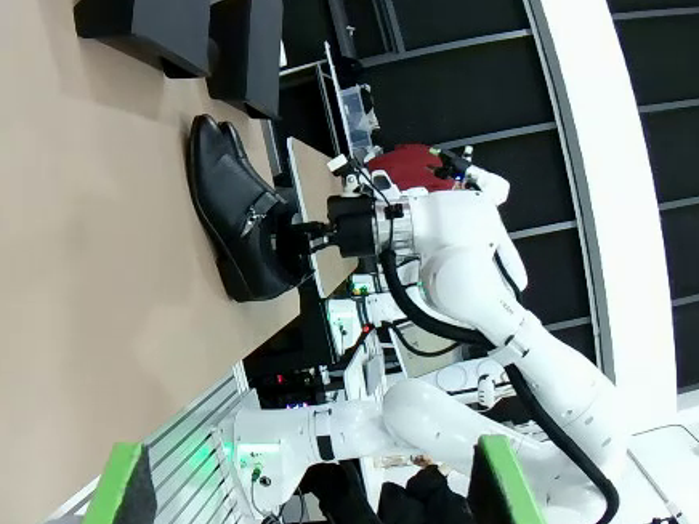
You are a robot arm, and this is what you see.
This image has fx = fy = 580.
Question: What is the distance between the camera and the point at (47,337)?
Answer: 0.396 meters

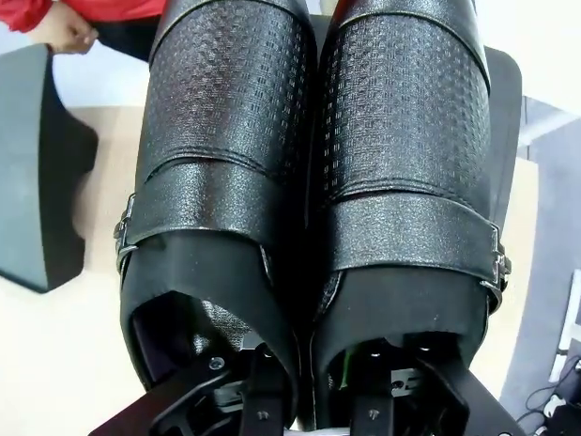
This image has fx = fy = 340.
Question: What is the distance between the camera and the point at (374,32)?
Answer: 0.104 meters

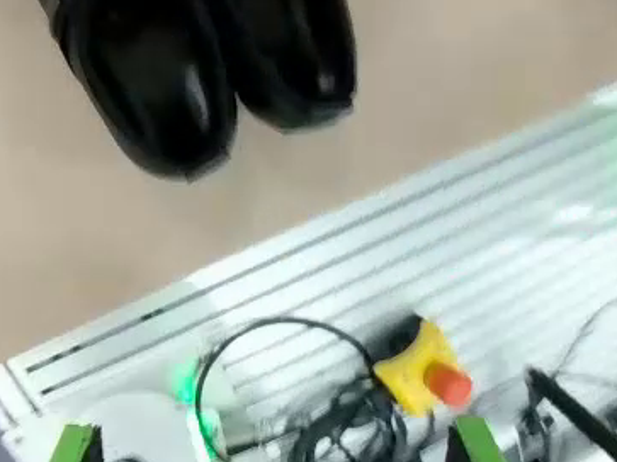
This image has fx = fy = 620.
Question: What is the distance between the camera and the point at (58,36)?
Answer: 0.285 meters

